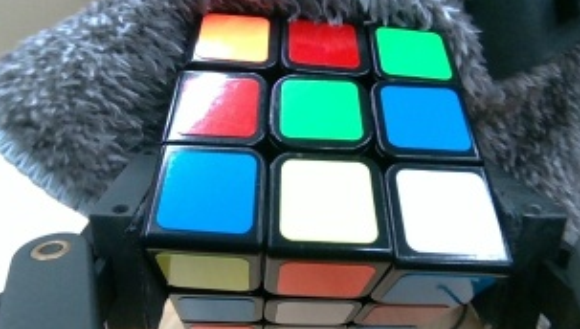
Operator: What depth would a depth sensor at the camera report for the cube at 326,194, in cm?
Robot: 7.5
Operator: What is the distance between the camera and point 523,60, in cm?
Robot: 10.2
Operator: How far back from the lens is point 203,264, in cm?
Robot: 7.2
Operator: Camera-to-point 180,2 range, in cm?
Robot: 10.4
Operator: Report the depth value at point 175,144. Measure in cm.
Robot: 7.7
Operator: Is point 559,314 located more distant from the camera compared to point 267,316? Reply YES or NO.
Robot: NO
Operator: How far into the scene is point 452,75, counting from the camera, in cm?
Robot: 9.6
